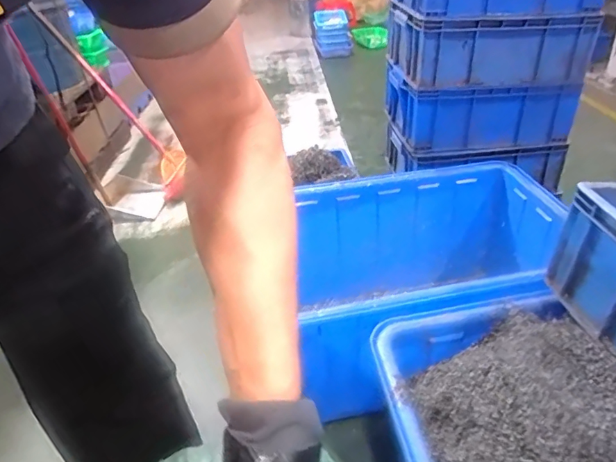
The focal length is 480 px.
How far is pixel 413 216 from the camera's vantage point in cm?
122.8

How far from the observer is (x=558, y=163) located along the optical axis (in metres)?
1.36

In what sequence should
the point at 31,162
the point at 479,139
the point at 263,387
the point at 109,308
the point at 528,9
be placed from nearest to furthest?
the point at 263,387 → the point at 31,162 → the point at 109,308 → the point at 528,9 → the point at 479,139

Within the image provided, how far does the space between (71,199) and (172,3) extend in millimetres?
363

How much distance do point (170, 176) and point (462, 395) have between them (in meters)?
1.50

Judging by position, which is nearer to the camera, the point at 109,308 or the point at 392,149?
the point at 109,308

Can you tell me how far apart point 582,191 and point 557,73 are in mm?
720

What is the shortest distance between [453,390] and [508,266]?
62.9 cm

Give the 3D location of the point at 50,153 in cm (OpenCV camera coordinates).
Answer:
(-27.5, -8.4, 53.0)

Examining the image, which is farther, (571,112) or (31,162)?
(571,112)

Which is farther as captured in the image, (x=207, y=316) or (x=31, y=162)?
(x=207, y=316)

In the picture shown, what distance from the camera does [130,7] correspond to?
26.0 cm

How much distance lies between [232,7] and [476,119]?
1.08 m

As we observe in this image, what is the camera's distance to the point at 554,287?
0.75 m

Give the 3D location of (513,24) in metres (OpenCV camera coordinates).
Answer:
(0.500, -0.502, 1.112)

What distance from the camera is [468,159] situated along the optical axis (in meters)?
1.25

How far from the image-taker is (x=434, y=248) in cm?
120.9

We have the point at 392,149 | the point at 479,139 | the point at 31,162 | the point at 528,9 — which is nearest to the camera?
the point at 31,162

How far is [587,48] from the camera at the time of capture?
45.86 inches

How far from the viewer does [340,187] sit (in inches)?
47.83

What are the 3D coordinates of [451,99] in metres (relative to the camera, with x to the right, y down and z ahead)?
(0.373, -0.341, 1.205)

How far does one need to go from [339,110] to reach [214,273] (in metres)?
2.36

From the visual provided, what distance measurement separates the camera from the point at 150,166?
208.8 cm
